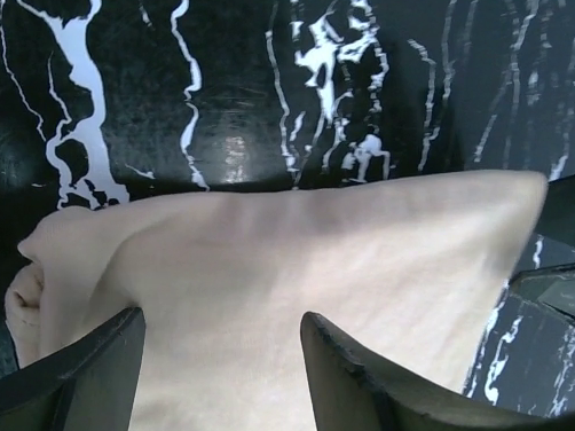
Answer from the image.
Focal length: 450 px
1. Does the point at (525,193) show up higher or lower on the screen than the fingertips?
higher
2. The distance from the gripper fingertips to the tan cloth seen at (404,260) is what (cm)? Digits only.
9
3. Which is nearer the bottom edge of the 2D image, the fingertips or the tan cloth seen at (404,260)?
the fingertips
